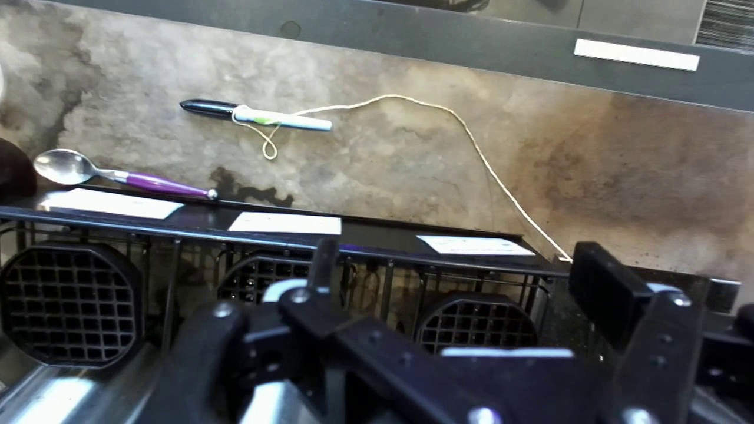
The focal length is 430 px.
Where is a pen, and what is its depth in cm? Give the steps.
Pixel: (208, 108)
Edges: (181, 103), (330, 129)
Size in the image = sqrt((330 - 181)^2 + (129 - 103)^2) = 151 px
Actual size ≈ 13.5 cm
Distance from the camera = focal length * actual size / size in the image = 430 * 13.5 / 151 = 38.4 cm
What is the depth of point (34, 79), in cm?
38.6
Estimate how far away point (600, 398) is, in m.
0.071
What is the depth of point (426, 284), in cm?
37.2
